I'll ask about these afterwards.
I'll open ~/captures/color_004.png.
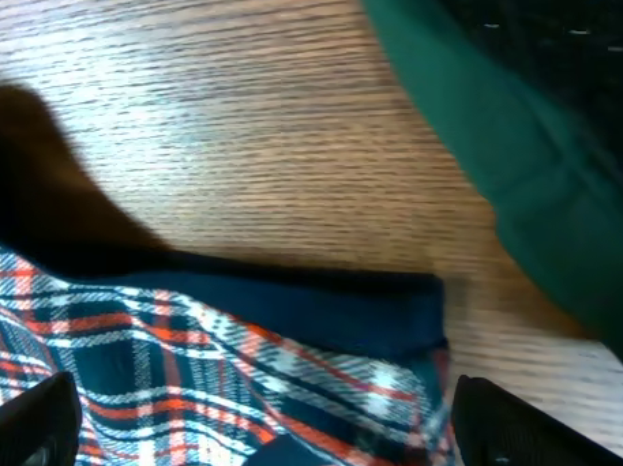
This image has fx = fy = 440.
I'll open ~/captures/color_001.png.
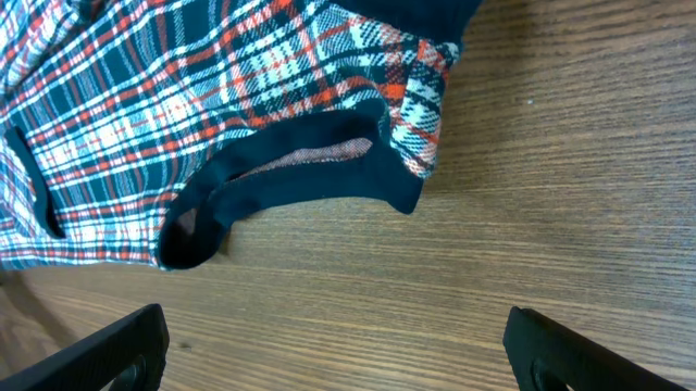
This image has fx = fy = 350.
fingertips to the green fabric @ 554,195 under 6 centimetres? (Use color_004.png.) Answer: no
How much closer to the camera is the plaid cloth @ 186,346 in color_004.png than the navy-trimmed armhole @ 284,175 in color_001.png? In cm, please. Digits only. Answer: 3
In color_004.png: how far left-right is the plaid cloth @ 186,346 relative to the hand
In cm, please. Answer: 3 left
